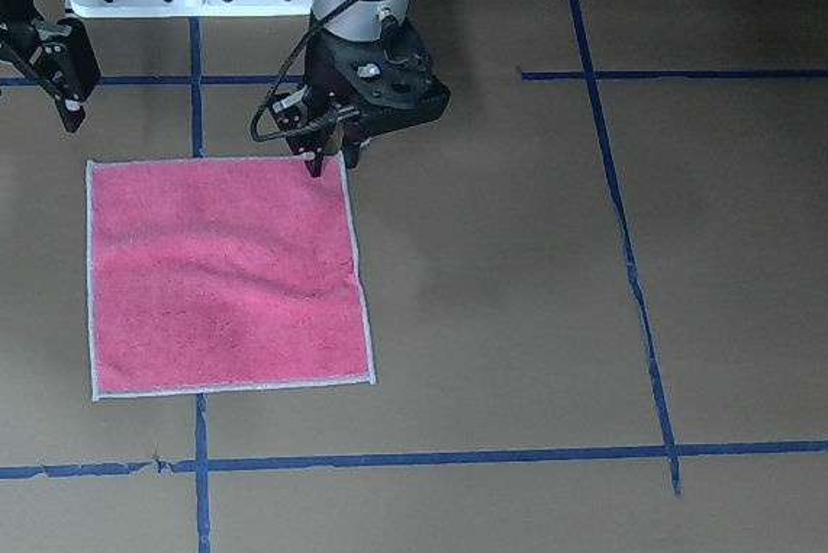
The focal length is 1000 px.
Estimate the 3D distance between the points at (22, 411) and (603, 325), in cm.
51.9
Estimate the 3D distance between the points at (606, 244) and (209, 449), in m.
0.420
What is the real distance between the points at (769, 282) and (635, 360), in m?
0.162
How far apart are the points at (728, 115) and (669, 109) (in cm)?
6.0
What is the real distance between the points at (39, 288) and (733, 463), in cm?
62.0
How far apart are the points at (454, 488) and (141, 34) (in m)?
0.549
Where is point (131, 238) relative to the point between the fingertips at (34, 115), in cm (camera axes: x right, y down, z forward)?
6.5, 9.0, 9.9
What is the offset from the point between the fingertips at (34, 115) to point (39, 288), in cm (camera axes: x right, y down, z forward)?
-1.3, 13.6, 7.6
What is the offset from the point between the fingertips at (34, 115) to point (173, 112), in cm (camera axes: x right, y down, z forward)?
9.8, -4.0, 16.0
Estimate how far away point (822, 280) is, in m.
0.931
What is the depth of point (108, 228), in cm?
92.0
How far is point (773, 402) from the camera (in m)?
0.880
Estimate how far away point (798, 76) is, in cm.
102.9
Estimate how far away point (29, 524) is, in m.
0.809
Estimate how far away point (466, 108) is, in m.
1.001
